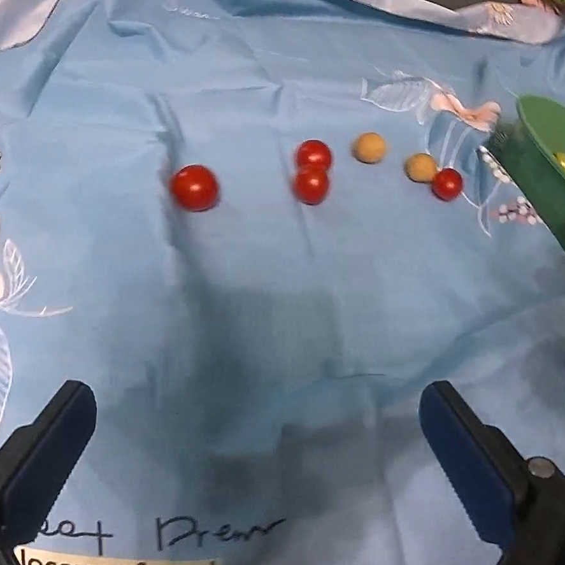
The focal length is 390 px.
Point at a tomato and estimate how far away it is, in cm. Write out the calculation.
Location: (195, 186)
Edge pixels: (183, 167), (208, 209)
Apparent size = sqrt((208 - 183)^2 + (209 - 167)^2) = 49 px
Physical size ≈ 3.2 cm
Distance = focal length * physical size / apparent size = 390 * 3.2 / 49 = 25.5 cm
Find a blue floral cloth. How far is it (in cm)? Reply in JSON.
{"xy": [259, 516], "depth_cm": 14.2}
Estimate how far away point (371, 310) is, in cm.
23.2
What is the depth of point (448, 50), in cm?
50.0
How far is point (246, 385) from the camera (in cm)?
19.5
